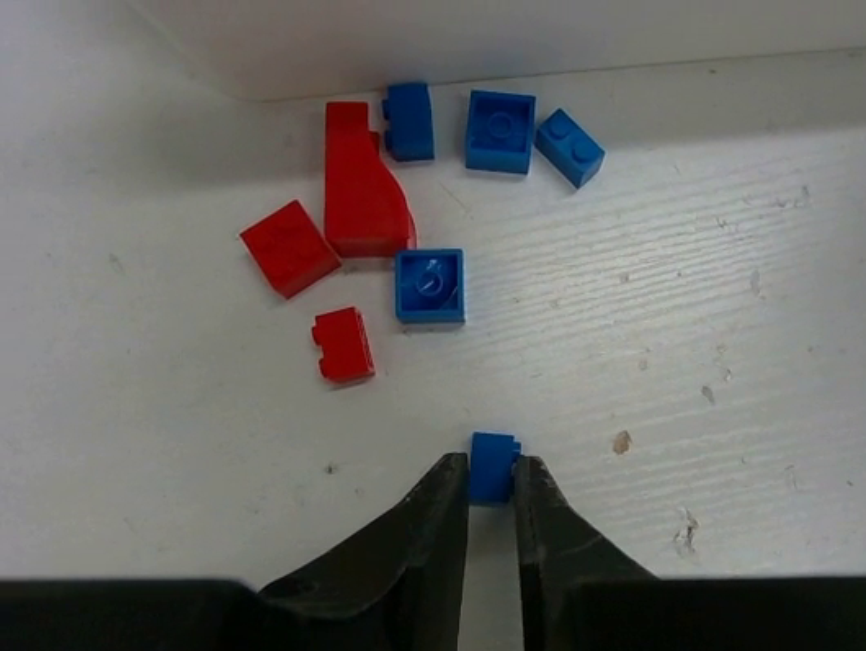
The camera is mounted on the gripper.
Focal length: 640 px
Query: the depth at the red lego at [285, 242]?
1: 10.2 inches 2: 5.8 inches
Result: 2
Query: How wide should I open the fingers to get around the red lego at [285, 242]?
1: 1.1 inches 2: 0.6 inches
Result: 2
Query: Could you estimate how far the small blue square brick at [495, 452] is from the camera?
1: 6.0 inches 2: 2.7 inches 3: 28.0 inches 4: 12.9 inches
Result: 1
